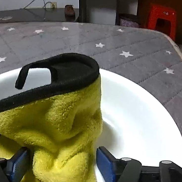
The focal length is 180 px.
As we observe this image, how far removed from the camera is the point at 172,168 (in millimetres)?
82

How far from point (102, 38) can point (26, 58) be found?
0.589 ft

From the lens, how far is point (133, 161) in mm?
93

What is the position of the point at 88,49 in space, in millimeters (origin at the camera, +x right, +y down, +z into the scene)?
(-4, -82, 359)

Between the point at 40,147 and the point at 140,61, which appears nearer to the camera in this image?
the point at 40,147

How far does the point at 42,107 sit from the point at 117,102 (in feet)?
0.350

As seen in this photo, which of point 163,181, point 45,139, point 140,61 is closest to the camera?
point 163,181

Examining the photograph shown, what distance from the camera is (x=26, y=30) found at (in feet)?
1.468

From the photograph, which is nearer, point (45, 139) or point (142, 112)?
point (45, 139)

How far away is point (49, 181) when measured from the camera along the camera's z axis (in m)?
0.107

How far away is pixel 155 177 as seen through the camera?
8.4 cm

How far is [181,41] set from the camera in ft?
7.081

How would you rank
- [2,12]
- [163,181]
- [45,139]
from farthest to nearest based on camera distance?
[2,12] → [45,139] → [163,181]

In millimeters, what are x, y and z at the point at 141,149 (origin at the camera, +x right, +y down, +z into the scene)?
(49, 54, 164)

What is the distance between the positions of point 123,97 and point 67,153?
98mm

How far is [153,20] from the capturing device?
1.794m

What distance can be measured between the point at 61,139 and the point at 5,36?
385 mm

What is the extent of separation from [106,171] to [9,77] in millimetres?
158

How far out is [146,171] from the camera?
0.084m

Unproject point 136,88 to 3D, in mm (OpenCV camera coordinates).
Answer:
(50, -3, 198)

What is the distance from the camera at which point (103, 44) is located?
1.257ft

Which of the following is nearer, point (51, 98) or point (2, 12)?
point (51, 98)

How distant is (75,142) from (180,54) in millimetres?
354
